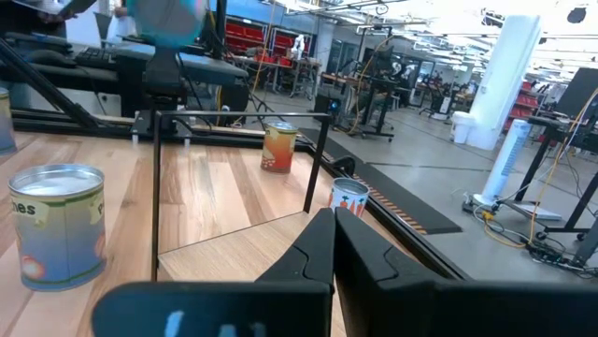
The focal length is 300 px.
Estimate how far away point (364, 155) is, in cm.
459.2
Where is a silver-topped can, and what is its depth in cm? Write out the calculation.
Position in the image: (7, 132)
Endpoints: (8, 92), (8, 153)
Apparent size = 153 - 92 = 61 px
Physical size ~ 10.2 cm
Depth = focal length * physical size / apparent size = 300 * 10.2 / 61 = 50.2 cm
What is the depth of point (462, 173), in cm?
466.0
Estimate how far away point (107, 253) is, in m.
0.339
